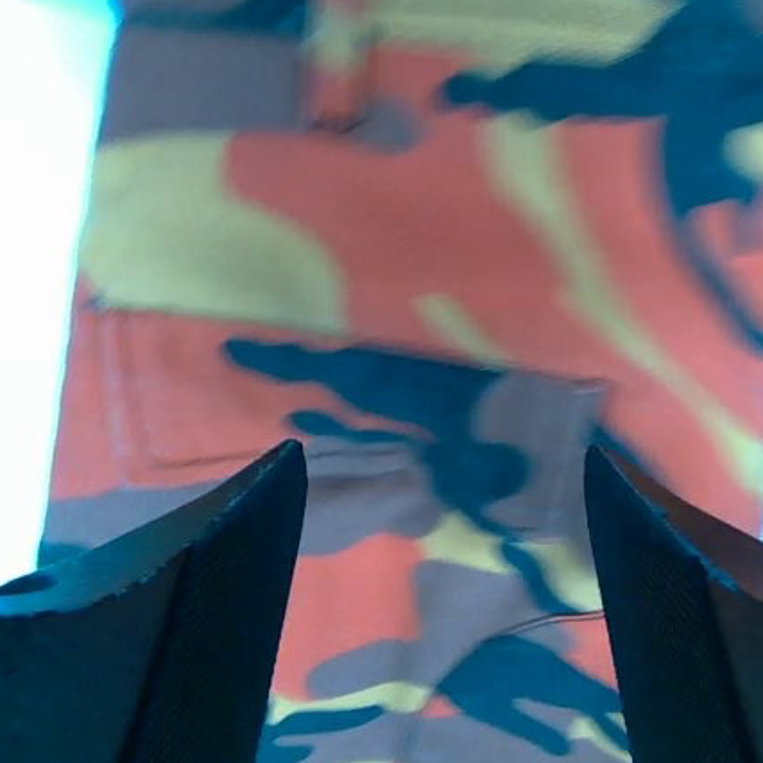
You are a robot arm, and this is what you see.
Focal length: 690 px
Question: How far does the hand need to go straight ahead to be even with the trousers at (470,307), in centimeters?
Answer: 3.8

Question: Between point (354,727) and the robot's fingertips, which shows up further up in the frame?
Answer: the robot's fingertips

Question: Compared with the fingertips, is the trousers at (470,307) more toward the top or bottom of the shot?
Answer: top

